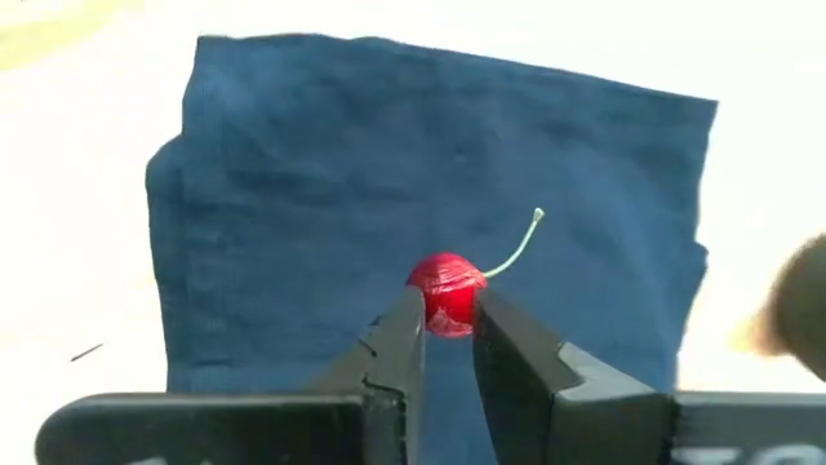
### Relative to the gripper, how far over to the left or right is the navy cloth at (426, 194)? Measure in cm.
0.6 centimetres left.

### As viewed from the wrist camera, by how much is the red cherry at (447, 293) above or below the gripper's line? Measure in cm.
0.6 centimetres up.

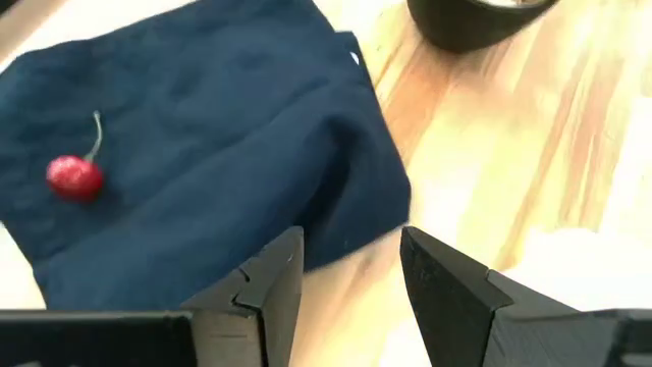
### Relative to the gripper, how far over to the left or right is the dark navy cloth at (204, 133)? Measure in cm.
8.2 centimetres left.

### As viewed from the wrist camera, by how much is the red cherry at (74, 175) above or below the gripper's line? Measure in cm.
0.3 centimetres up.

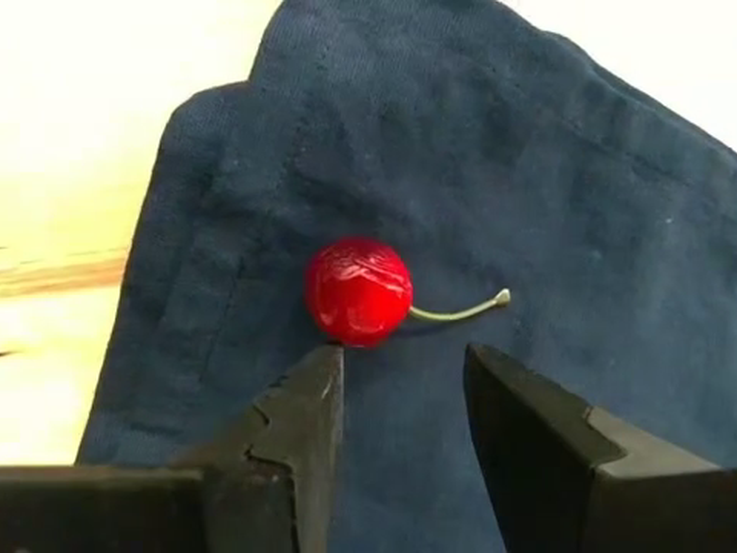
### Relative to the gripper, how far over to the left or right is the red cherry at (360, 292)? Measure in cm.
1.1 centimetres left.

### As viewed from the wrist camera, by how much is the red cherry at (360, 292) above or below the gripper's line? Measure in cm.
1.9 centimetres up.

